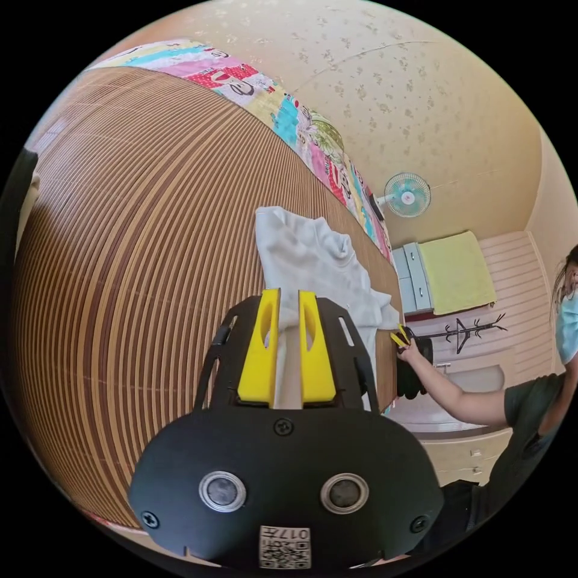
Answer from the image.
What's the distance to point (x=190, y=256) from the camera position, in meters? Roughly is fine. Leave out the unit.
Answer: 0.16
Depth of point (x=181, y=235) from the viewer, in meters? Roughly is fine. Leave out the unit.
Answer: 0.15
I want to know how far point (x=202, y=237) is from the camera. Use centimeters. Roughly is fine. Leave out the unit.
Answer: 17
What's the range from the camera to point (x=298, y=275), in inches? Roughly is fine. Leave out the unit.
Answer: 10
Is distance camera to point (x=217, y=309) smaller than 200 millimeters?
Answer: yes
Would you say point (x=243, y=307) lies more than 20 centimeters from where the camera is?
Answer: no
